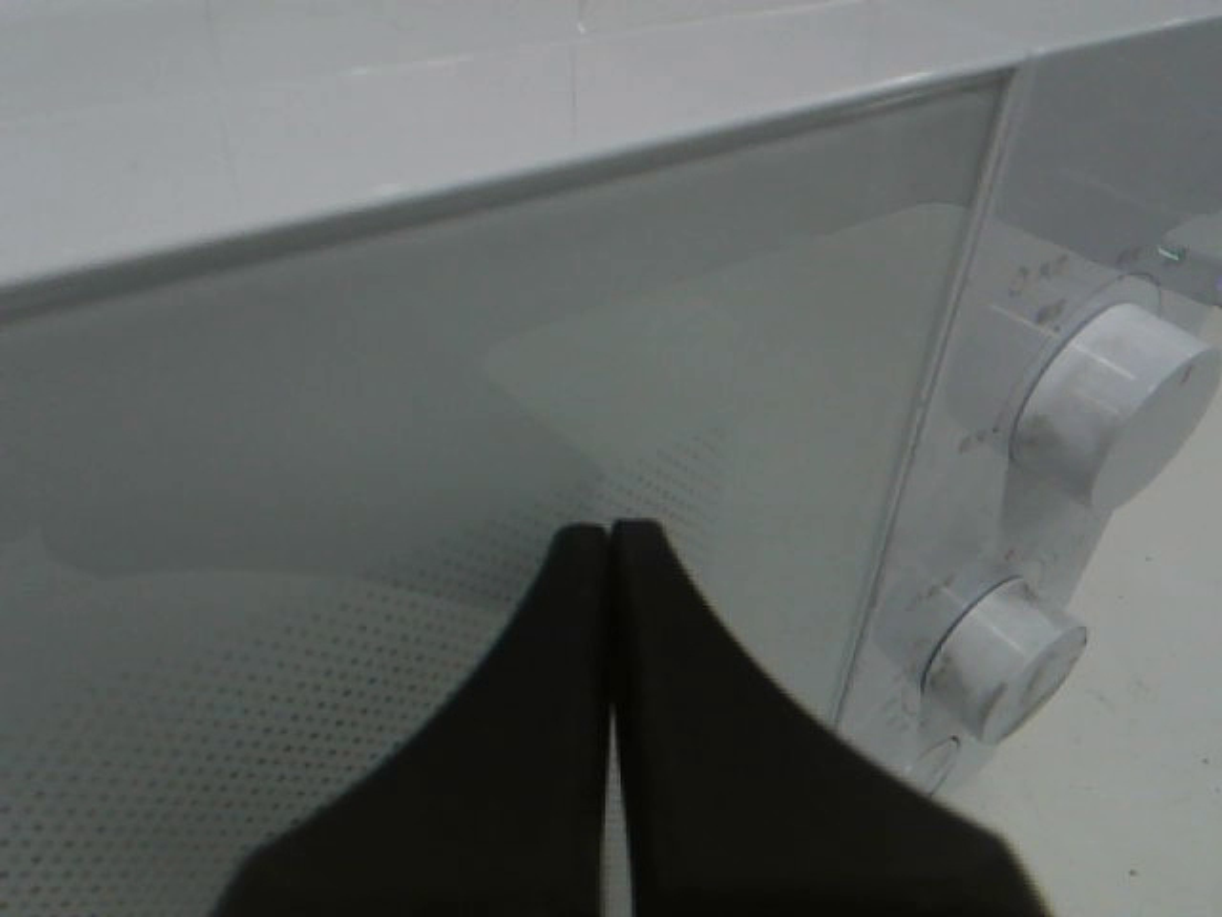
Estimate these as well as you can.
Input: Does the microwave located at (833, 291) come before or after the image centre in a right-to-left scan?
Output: before
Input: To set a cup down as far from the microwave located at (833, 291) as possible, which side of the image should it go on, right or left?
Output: left
